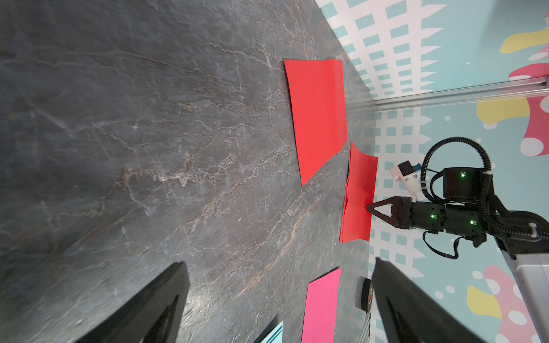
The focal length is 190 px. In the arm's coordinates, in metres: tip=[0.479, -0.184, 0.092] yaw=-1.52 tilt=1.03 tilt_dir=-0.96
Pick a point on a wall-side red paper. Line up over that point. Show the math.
Wall-side red paper: pixel (315, 77)
Where the gripper would land: (193, 242)
Offset right in the image ≈ 0.182 m
Offset up in the image ≈ 0.171 m
Image right, in the arm's axes = (cos(yaw), sin(yaw)) = (cos(-1.52), sin(-1.52)) = (0.051, -0.999)
Image up, in the arm's axes = (-sin(yaw), cos(yaw)) = (0.999, 0.051)
Move = offset right * image right + offset up * image up = 0.182 * (0.051, -0.999) + 0.171 * (0.999, 0.051) = (0.180, -0.173) m
Target = tip + move = (0.479, -0.184) + (0.180, -0.173) = (0.659, -0.357) m
Distance to move = sqrt(0.180^2 + (-0.173)^2) = 0.250 m
Already lined up (within 0.02 m)? 0.250 >= 0.02, so no
